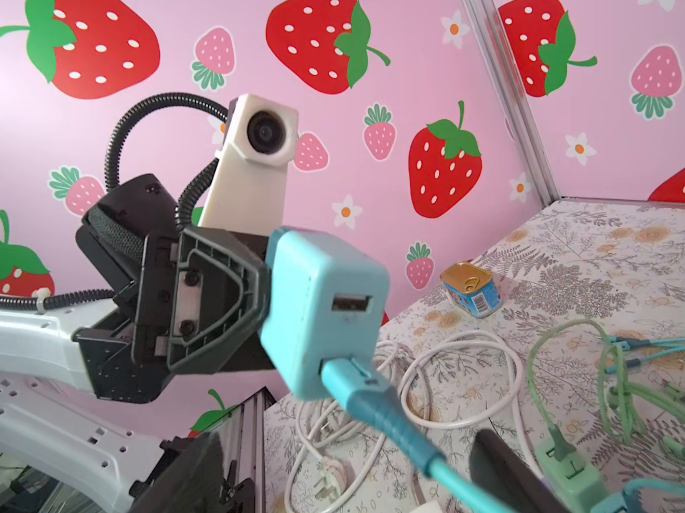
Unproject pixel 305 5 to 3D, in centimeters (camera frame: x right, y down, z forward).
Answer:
(-6.4, -41.3, 60.9)

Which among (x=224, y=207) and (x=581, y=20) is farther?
(x=581, y=20)

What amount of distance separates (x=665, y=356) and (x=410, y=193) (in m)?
0.467

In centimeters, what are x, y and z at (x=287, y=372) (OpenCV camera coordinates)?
(-1.6, 3.2, 10.4)

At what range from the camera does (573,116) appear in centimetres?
62.8

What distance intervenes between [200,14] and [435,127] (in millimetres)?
461

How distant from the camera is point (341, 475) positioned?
417 millimetres

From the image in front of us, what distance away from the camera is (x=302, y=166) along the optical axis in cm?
65.9

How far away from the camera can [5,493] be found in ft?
3.144

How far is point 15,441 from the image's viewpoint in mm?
340

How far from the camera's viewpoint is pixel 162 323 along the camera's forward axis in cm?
17.7

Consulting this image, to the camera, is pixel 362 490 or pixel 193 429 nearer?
pixel 362 490

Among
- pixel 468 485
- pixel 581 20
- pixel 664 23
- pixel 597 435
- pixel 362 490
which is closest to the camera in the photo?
pixel 468 485

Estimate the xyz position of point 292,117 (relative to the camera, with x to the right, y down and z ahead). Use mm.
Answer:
(-28, -73, 196)

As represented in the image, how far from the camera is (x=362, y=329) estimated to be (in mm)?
101

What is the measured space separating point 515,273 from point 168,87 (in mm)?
655

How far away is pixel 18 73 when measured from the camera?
54.2 cm

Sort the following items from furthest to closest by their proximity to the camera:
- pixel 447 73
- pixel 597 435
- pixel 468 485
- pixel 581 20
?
pixel 447 73, pixel 581 20, pixel 597 435, pixel 468 485

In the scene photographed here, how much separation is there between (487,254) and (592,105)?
0.294 meters

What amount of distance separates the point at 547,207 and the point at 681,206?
0.215 m

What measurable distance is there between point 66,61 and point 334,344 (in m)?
0.699

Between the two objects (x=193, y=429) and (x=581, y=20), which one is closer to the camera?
(x=581, y=20)

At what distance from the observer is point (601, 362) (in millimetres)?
355
